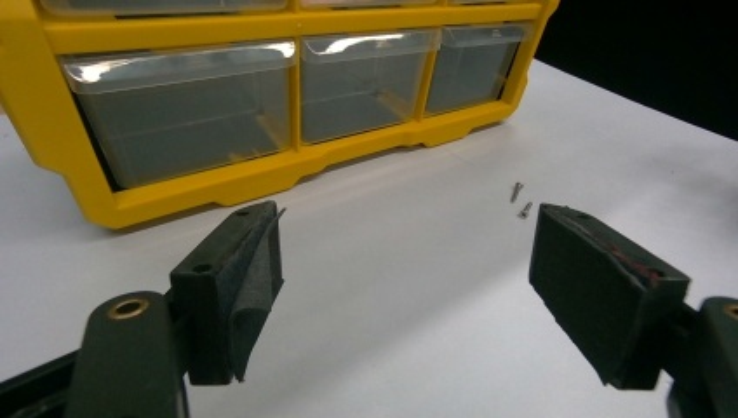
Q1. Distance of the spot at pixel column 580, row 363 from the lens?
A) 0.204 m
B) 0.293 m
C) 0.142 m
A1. A

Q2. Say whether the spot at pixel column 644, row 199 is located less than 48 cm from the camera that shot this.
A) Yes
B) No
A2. A

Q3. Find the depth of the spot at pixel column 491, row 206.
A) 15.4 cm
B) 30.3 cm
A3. B

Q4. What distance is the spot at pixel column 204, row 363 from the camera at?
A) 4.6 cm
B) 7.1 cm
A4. B

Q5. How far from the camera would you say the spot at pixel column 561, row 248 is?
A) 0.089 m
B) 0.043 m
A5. A

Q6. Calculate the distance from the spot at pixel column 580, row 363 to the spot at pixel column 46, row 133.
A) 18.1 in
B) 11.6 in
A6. B

